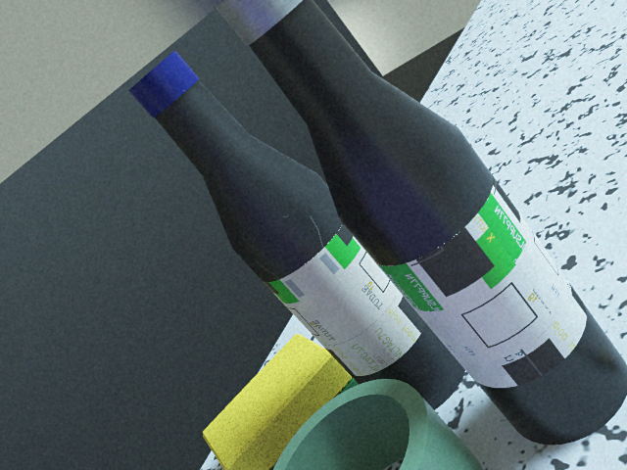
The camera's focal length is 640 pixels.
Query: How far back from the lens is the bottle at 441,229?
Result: That's 238 millimetres.
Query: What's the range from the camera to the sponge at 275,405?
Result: Estimated at 409 millimetres.
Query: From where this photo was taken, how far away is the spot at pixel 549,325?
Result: The camera is 258 millimetres from the spot at pixel 549,325.
